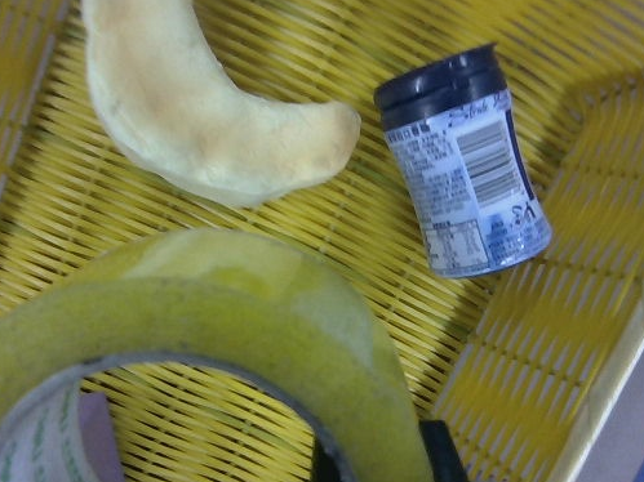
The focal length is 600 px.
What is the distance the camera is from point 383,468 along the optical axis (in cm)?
11.9

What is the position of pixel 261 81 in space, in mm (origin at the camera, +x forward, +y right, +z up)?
(252, -25, 67)

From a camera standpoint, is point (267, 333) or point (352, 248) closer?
point (267, 333)

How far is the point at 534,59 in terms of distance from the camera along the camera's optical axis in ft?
0.808

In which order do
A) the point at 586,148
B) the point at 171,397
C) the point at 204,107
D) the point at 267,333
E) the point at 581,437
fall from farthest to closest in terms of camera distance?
the point at 171,397 → the point at 586,148 → the point at 204,107 → the point at 581,437 → the point at 267,333

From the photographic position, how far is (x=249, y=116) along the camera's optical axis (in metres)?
0.224

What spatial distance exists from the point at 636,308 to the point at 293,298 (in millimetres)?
134

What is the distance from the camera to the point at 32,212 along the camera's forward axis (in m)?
0.264

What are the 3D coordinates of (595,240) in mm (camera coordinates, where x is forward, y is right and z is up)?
(224, 103, 0)

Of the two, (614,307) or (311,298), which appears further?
(614,307)

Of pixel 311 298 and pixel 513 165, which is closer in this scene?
pixel 311 298

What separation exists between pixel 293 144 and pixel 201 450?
0.151 meters

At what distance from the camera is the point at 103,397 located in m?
0.272

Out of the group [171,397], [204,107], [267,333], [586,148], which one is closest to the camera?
[267,333]

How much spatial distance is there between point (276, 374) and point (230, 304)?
1.6cm

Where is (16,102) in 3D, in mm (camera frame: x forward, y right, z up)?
(250, -126, 57)

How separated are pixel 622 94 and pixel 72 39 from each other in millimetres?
225

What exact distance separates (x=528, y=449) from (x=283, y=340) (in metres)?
0.146

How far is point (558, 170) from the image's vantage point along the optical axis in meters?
0.254

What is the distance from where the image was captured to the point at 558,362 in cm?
22.0

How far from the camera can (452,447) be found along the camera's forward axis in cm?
14.1

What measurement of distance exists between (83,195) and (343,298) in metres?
0.167

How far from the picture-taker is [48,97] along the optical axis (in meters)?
0.255
